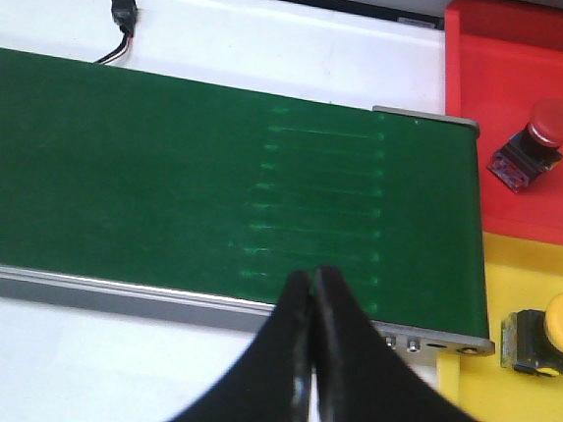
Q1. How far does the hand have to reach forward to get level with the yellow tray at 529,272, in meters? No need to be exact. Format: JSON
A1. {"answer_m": 0.22}

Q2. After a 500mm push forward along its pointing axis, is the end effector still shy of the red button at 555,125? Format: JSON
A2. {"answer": false}

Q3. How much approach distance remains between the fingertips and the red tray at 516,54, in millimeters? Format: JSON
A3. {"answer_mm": 403}

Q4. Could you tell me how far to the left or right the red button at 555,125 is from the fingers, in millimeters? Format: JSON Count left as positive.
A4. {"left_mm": -169}

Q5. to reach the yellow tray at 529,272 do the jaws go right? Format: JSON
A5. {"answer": true}

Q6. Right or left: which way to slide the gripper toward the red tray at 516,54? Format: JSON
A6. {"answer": "right"}

